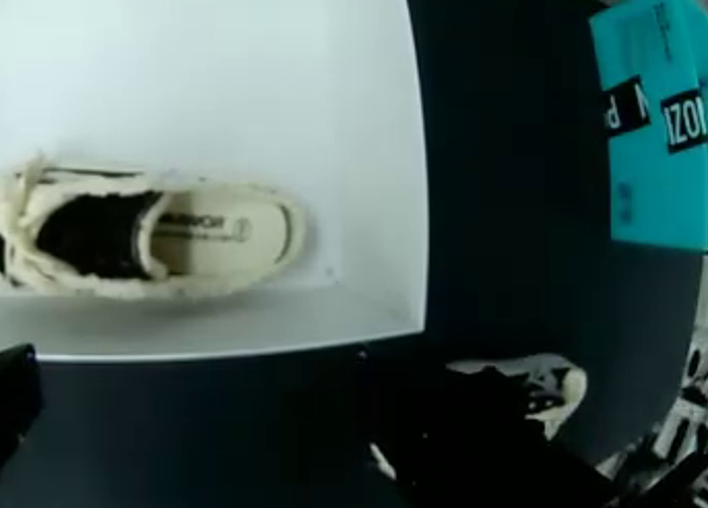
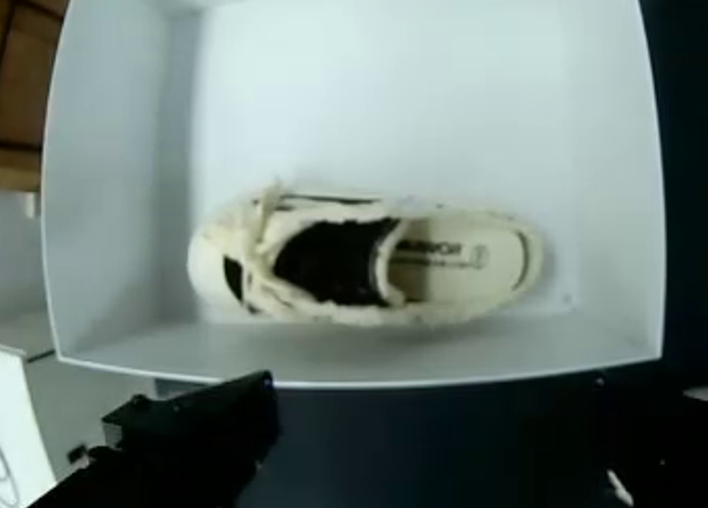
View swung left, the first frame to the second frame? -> yes
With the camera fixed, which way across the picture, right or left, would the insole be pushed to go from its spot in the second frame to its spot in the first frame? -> left
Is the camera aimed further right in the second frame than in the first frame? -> no
